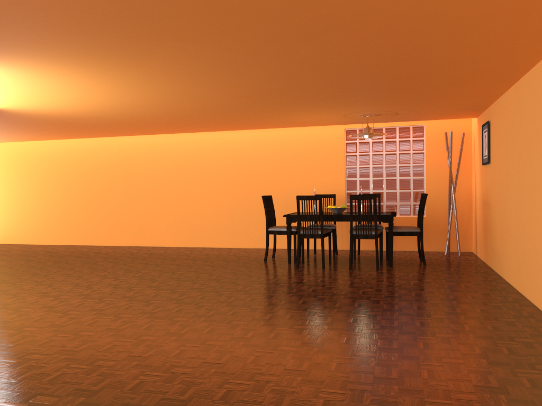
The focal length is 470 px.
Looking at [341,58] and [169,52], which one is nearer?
[169,52]

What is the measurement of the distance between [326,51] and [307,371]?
1878mm

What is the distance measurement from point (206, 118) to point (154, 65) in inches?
90.0

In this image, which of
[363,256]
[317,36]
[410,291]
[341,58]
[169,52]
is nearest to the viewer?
[317,36]

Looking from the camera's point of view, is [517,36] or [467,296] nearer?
[517,36]

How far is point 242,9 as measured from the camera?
87.3 inches

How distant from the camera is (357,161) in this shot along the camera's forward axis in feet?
21.6

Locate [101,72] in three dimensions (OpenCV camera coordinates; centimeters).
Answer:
(-119, -93, 331)

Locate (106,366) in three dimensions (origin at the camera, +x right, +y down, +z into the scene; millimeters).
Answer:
(-812, 809, 2318)

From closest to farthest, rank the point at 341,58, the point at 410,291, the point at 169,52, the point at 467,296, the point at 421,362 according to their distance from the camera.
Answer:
the point at 421,362
the point at 169,52
the point at 341,58
the point at 467,296
the point at 410,291

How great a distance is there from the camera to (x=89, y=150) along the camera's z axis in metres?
7.71

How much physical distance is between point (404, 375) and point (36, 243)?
750 centimetres

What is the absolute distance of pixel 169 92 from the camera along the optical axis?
4033 millimetres

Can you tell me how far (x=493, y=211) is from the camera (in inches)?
190

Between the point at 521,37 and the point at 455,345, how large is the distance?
1784 mm

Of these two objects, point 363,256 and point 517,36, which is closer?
point 517,36

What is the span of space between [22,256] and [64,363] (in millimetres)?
4778

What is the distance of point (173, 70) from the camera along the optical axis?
3.29 metres

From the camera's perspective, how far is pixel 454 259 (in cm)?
559

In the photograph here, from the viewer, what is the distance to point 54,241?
7.95 meters

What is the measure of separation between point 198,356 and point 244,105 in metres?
2.86

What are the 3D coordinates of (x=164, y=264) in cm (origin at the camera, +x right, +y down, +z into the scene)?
(-127, 73, 562)

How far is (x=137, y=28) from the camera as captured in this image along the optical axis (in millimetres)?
2444
